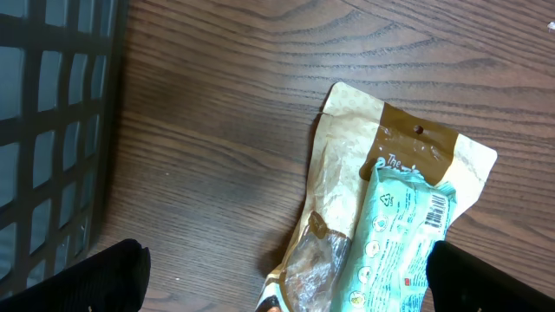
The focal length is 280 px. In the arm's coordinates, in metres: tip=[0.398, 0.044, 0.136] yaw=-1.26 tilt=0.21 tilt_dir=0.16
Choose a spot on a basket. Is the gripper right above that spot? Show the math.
Basket: at (52, 130)
Where the gripper would land: (272, 154)
Offset right in the picture ≈ -0.106 m
Offset up in the picture ≈ 0.034 m
Picture right, in the arm's axes = (cos(yaw), sin(yaw)) = (cos(-1.26), sin(-1.26)) = (0.306, -0.952)
Picture up, in the arm's axes = (-sin(yaw), cos(yaw)) = (0.952, 0.306)
Move = offset right × picture right + offset up × picture up = -0.106 × (0.306, -0.952) + 0.034 × (0.952, 0.306) = (0.000, 0.111) m
Target = tip + move = (0.398, 0.044) + (0.000, 0.111) = (0.398, 0.155) m
Length of the move = √(0.000² + 0.111²) = 0.111 m
Lined up (within 0.02 m)? 0.111 ≥ 0.02, so no
